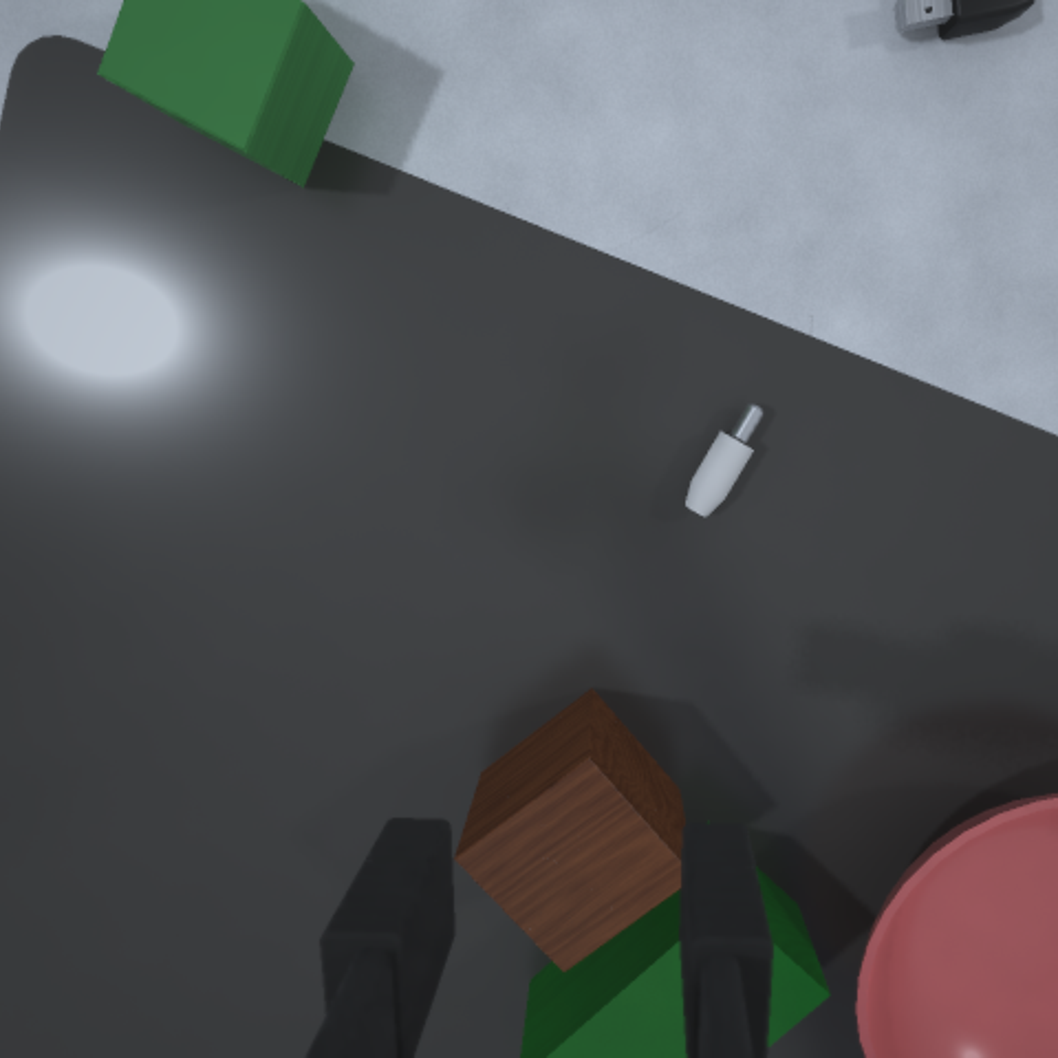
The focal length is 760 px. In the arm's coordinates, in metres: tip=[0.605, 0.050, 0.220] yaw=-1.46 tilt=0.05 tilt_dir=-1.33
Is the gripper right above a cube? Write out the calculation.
Cube: pixel (576, 832)
Going straight down, the gripper lands at: (587, 613)
Error right in the picture ~ -0.002 m
Error up in the picture ~ -0.044 m
Picture right, in the arm's axes = (cos(yaw), sin(yaw)) = (cos(-1.46), sin(-1.46)) = (0.111, -0.994)
Picture up, in the arm's axes = (-sin(yaw), cos(yaw)) = (0.994, 0.111)
Move = error right * picture right + error up * picture up = -0.002 * (0.111, -0.994) + (-0.044) * (0.994, 0.111) = (-0.044, -0.003) m
Target = tip + move = (0.605, 0.050) + (-0.044, -0.003) = (0.561, 0.047) m
Distance to move = sqrt((-0.044)**2 + (-0.003)**2) = 0.044 m
Lined up (within 0.02 m)? 0.044 >= 0.02, so no
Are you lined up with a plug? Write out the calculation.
Plug: pixel (724, 463)
Going straight down, the gripper lands at: (587, 613)
Error right in the picture ~ 0.037 m
Error up in the picture ~ 0.047 m
Picture right, in the arm's axes = (cos(yaw), sin(yaw)) = (cos(-1.46), sin(-1.46)) = (0.111, -0.994)
Picture up, in the arm's axes = (-sin(yaw), cos(yaw)) = (0.994, 0.111)
Move = error right * picture right + error up * picture up = 0.037 * (0.111, -0.994) + 0.047 * (0.994, 0.111) = (0.051, -0.032) m
Target = tip + move = (0.605, 0.050) + (0.051, -0.032) = (0.656, 0.018) m
Distance to move = sqrt(0.051**2 + (-0.032)**2) = 0.060 m
Lined up (within 0.02 m)? 0.060 >= 0.02, so no
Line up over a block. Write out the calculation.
Block: pixel (646, 992)
Going straight down, the gripper lands at: (587, 613)
Error right in the picture ~ 0.018 m
Error up in the picture ~ -0.099 m
Picture right, in the arm's axes = (cos(yaw), sin(yaw)) = (cos(-1.46), sin(-1.46)) = (0.111, -0.994)
Picture up, in the arm's axes = (-sin(yaw), cos(yaw)) = (0.994, 0.111)
Move = error right * picture right + error up * picture up = 0.018 * (0.111, -0.994) + (-0.099) * (0.994, 0.111) = (-0.096, -0.029) m
Target = tip + move = (0.605, 0.050) + (-0.096, -0.029) = (0.509, 0.021) m
Distance to move = sqrt((-0.096)**2 + (-0.029)**2) = 0.100 m
Lined up before the move (within 0.02 m)? 0.100 >= 0.02, so no
